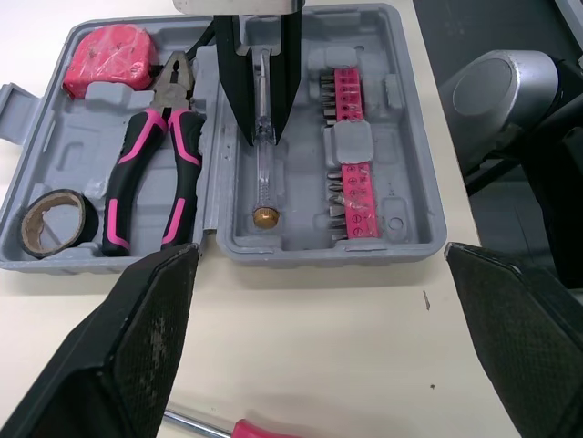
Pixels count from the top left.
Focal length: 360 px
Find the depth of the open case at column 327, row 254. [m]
0.179
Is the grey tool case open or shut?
The grey tool case is lying open.
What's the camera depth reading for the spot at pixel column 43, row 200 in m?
0.211
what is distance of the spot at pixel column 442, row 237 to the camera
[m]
0.184
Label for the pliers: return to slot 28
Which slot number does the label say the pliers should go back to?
The label says the pliers should go back to slot 28.
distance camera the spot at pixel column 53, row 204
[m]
0.213
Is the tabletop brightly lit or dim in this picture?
The tabletop is brightly lit.
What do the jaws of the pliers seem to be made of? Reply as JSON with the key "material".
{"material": "metal"}
